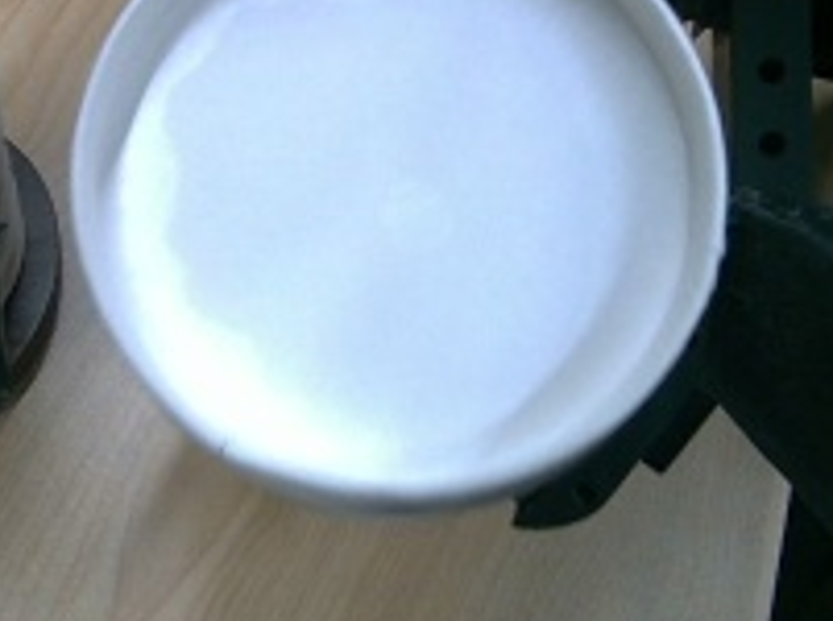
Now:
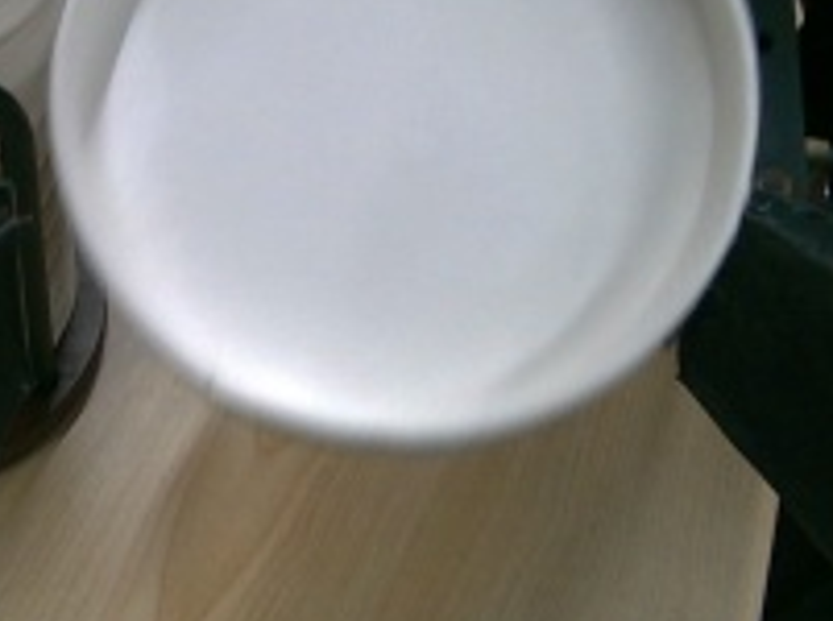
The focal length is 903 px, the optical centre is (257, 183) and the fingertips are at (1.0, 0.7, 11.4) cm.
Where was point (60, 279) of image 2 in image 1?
[5, 243]
